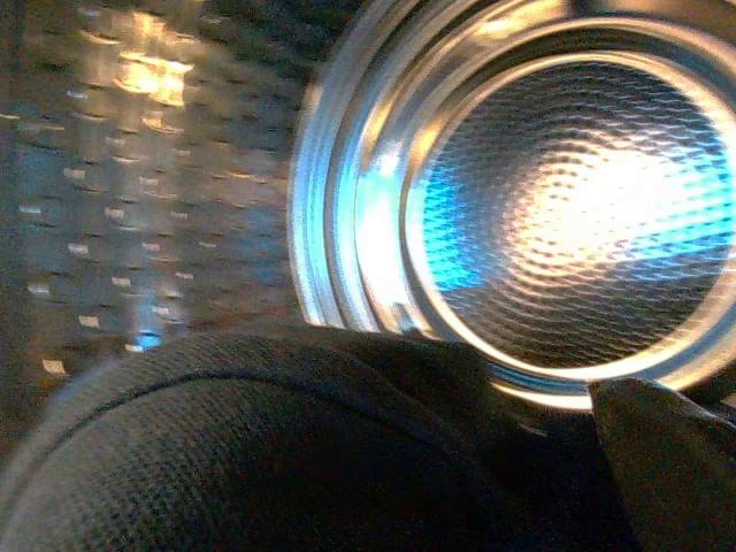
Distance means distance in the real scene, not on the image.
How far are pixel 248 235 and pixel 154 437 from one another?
43.8cm

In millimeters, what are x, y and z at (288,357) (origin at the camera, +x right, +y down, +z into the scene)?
(-10, 11, 58)

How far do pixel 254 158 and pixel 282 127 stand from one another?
4.4cm

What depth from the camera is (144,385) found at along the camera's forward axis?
0.171 ft

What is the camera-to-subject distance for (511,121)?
469mm

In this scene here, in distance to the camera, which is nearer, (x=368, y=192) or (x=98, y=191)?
(x=98, y=191)

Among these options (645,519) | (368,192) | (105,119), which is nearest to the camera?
(645,519)

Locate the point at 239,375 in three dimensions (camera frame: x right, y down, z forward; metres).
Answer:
(-0.016, 0.013, 0.057)

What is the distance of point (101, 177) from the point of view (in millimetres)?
381

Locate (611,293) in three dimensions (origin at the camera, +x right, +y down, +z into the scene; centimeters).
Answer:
(21.8, 2.0, 41.8)

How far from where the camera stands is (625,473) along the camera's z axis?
79 millimetres

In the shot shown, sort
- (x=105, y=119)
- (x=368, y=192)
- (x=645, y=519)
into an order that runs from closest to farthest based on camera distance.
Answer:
(x=645, y=519) → (x=105, y=119) → (x=368, y=192)

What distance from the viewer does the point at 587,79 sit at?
0.431m

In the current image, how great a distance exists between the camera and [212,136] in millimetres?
440

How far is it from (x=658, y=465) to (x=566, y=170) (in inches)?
16.80

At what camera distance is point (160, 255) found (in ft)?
1.373

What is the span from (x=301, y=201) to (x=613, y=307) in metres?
0.314

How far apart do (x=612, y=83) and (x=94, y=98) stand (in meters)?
0.441

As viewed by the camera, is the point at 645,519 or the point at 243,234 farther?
the point at 243,234

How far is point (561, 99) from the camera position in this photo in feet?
1.474

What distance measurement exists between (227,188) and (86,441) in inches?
17.22

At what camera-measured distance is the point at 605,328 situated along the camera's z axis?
1.362 feet
